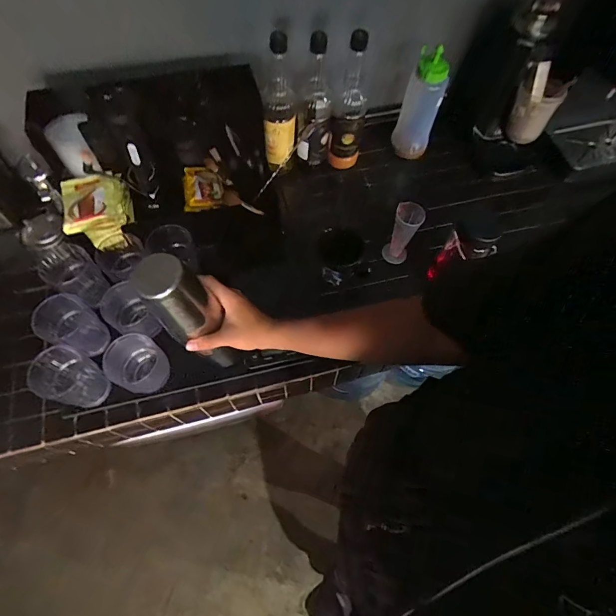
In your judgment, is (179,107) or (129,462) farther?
(129,462)

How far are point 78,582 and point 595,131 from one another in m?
2.127

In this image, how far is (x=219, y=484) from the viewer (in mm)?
1400

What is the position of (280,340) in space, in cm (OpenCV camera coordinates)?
(-4.0, 4.6, 53.3)

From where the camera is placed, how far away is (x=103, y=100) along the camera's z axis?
2.166 feet

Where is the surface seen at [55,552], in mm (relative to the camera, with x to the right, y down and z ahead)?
(-908, 881, 1344)

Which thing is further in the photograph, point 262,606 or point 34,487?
point 34,487

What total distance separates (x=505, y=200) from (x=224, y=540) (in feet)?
4.467

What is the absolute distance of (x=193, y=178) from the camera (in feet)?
2.411

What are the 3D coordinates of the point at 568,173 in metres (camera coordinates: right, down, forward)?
(0.609, -0.313, 0.873)

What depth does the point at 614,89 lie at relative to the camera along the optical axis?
83.7 centimetres

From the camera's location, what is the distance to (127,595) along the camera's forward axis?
125.3 cm

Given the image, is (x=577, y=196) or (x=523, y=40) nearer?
(x=523, y=40)

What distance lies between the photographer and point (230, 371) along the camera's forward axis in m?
0.672

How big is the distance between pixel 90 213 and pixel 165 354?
0.934 ft

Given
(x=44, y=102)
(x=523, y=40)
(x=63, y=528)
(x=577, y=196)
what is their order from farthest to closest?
(x=63, y=528) → (x=577, y=196) → (x=523, y=40) → (x=44, y=102)

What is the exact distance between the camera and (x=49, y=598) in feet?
4.265

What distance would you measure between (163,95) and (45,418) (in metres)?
0.613

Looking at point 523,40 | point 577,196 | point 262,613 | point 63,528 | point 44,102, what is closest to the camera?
point 44,102

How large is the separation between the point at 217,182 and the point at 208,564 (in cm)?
123.7

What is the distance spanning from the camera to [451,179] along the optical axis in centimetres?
95.9

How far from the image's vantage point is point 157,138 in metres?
0.723

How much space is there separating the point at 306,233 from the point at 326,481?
98.3cm
